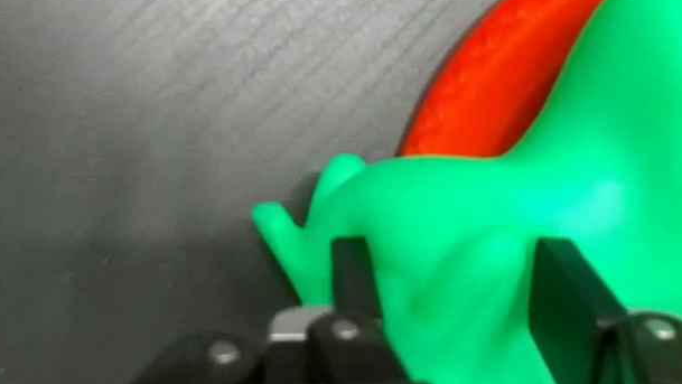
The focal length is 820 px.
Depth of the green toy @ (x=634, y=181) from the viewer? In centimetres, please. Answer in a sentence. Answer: The camera is separated from the green toy @ (x=634, y=181) by 17.8 centimetres.
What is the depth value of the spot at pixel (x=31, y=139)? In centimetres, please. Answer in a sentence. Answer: The range from the camera to the spot at pixel (x=31, y=139) is 20.7 centimetres.
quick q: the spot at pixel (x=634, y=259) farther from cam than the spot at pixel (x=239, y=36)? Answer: no
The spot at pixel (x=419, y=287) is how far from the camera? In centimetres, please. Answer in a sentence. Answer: Along the camera's viewing axis, the spot at pixel (x=419, y=287) is 17.2 centimetres out.
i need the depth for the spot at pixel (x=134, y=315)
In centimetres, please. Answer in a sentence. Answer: The photo places the spot at pixel (x=134, y=315) at a depth of 21.6 centimetres.
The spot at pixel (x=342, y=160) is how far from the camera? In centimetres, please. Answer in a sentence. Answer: From the look of it, the spot at pixel (x=342, y=160) is 21.3 centimetres from the camera.
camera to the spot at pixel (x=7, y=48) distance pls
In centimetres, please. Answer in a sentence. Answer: The z-distance from the camera to the spot at pixel (x=7, y=48) is 20.4 centimetres.
